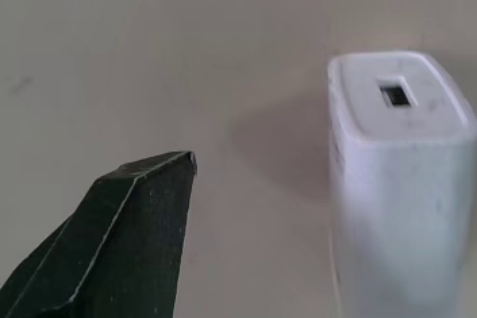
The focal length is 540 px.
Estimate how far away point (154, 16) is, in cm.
11.4
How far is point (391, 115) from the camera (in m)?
0.091
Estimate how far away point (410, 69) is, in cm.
10.0
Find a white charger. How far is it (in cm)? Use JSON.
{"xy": [404, 125], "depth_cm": 8.7}
